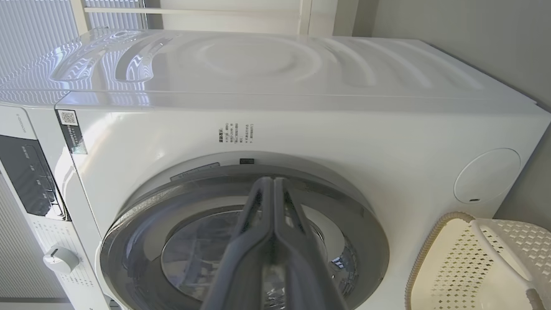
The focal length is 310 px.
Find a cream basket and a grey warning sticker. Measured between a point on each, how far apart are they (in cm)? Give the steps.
Cream basket: pixel (509, 301), depth: about 49.6 cm
Grey warning sticker: pixel (66, 114), depth: about 36.9 cm
Gap across the image: about 72.4 cm
Depth gap = 49.6 - 36.9 = 12.7 cm
Total distance = sqrt(gap across the image^2 + depth gap^2) = sqrt(72.4^2 + 12.7^2) = 73.5 cm
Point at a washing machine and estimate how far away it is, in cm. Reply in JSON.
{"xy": [138, 127], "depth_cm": 37.9}
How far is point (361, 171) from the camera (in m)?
0.425
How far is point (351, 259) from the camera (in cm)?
48.7
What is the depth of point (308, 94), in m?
0.425
